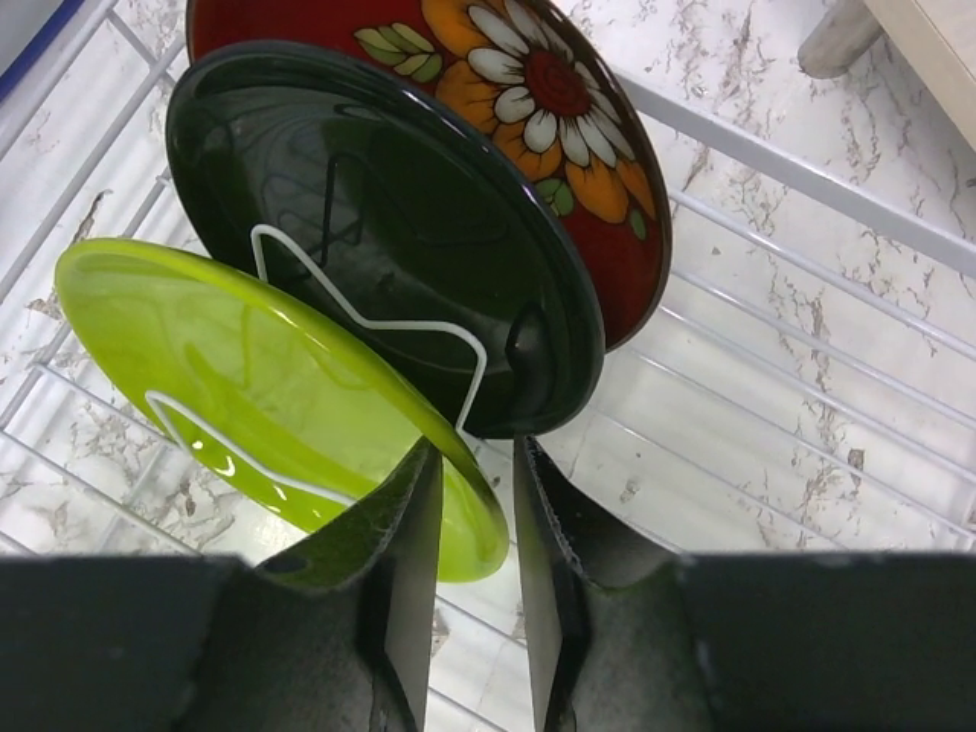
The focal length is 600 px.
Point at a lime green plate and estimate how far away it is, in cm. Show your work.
Pixel: (276, 385)
Opposite edges: (68, 249), (500, 560)
Span in the image = √((500 - 68)² + (560 - 249)²) = 532 px
Actual span ≈ 13.8 cm
Depth = focal length × actual span / span in the image = 600 × 13.8 / 532 = 15.6 cm
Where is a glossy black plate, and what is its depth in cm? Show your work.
Pixel: (296, 138)
Opposite edges: (180, 80), (600, 366)
Span in the image = √((600 - 180)² + (366 - 80)²) = 508 px
Actual span ≈ 12.4 cm
Depth = focal length × actual span / span in the image = 600 × 12.4 / 508 = 14.6 cm
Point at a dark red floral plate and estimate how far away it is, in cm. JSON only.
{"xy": [510, 64], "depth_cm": 14.2}
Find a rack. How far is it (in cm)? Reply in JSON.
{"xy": [712, 438], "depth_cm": 25.3}
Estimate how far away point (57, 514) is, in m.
0.25
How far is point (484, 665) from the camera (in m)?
0.24
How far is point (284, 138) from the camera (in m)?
0.14
